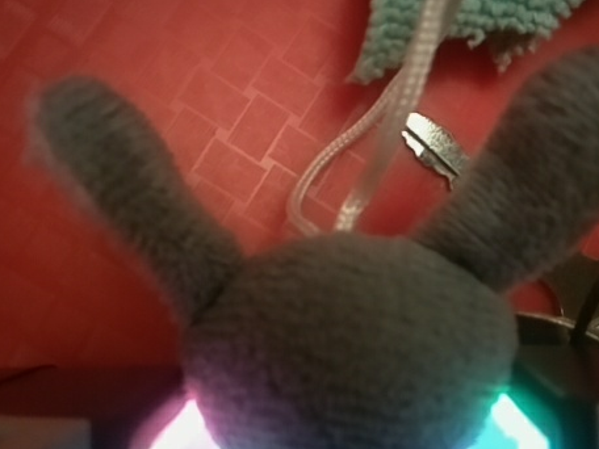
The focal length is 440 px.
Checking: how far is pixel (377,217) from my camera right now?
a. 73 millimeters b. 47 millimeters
a
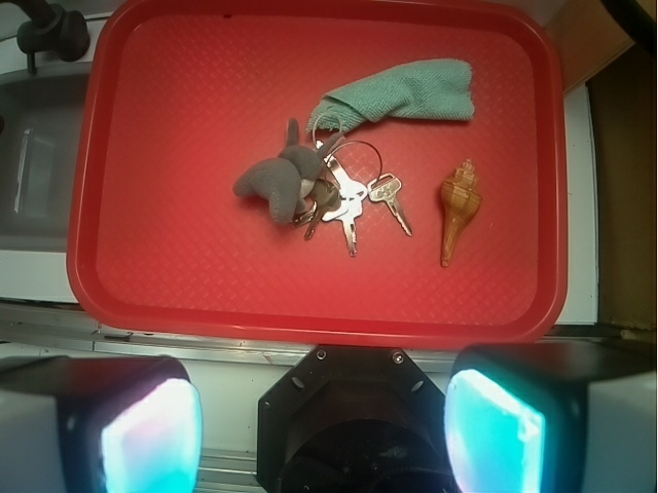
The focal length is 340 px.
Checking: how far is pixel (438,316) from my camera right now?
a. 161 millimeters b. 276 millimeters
b
